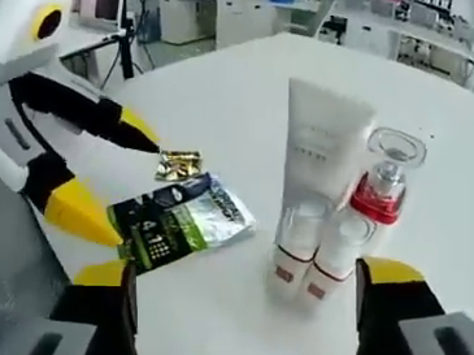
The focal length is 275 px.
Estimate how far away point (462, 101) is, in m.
0.675
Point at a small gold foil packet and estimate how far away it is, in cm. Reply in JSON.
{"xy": [178, 164], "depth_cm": 39.0}
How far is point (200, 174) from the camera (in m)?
0.373
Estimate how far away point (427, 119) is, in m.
0.545
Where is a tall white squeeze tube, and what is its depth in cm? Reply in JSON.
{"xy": [321, 146], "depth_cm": 17.3}
